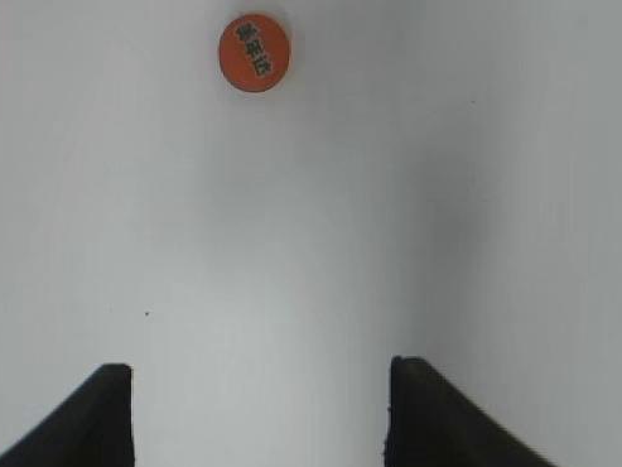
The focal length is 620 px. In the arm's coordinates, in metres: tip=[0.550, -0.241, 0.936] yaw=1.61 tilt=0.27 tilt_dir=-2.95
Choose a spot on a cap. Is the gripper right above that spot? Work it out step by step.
Cap: at (254, 53)
Spot straight below the gripper: (269, 280)
Offset right in the image ≈ -0.006 m
Offset up in the image ≈ 0.093 m
Image right, in the arm's axes = (cos(yaw), sin(yaw)) = (cos(1.61), sin(1.61)) = (-0.039, 0.999)
Image up, in the arm's axes = (-sin(yaw), cos(yaw)) = (-0.999, -0.039)
Move = offset right × image right + offset up × image up = -0.006 × (-0.039, 0.999) + 0.093 × (-0.999, -0.039) = (-0.093, -0.010) m
Goal = tip + move = (0.550, -0.241) + (-0.093, -0.010) = (0.457, -0.251) m
Length of the move = √((-0.093)² + (-0.010)²) = 0.094 m
Lined up (within 0.02 m)? 0.094 ≥ 0.02, so no
